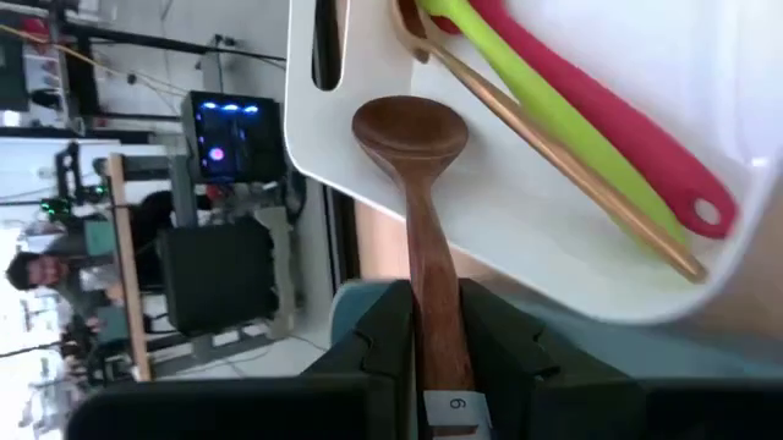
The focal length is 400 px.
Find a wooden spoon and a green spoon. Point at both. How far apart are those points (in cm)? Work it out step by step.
Wooden spoon: pixel (409, 128), depth ≈ 18.1 cm
Green spoon: pixel (542, 102), depth ≈ 14.2 cm
Offset across the image ≈ 4.7 cm
Depth offset = 18.1 - 14.2 = 3.9 cm
Total distance = sqrt(offset across the image^2 + depth offset^2) = sqrt(4.7^2 + 3.9^2) = 6.1 cm
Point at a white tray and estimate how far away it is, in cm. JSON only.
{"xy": [683, 55], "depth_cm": 13.9}
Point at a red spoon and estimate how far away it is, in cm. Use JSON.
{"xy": [683, 182], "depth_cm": 13.3}
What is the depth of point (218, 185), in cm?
228.7
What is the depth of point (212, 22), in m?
3.069
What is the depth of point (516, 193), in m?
0.197
